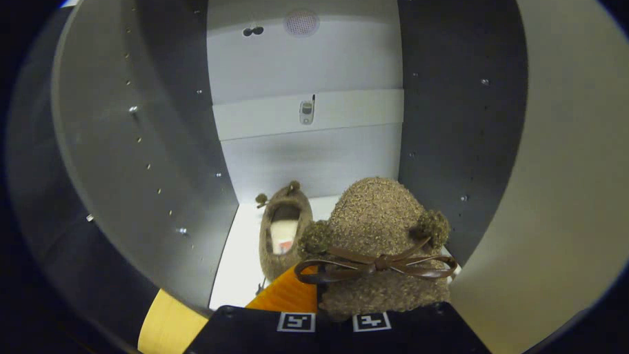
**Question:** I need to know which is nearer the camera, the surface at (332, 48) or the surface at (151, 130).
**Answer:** surface at (151, 130)

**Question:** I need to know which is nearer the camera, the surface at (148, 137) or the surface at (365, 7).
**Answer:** surface at (148, 137)

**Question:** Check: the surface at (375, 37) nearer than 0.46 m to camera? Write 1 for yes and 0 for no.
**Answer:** 1

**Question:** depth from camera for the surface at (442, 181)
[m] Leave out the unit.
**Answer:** 0.290

